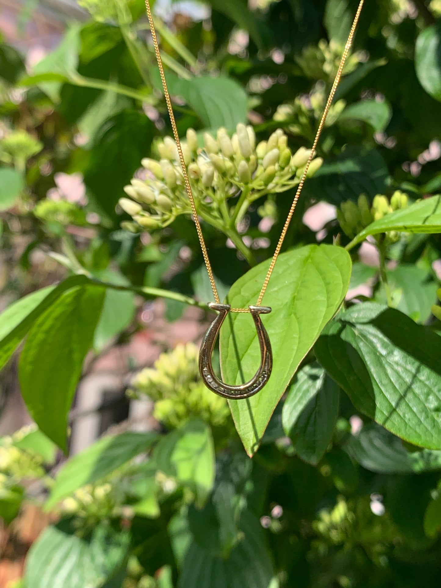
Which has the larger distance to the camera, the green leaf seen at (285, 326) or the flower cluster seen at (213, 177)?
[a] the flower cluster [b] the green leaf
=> a
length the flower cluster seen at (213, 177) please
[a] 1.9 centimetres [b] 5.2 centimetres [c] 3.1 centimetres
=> b
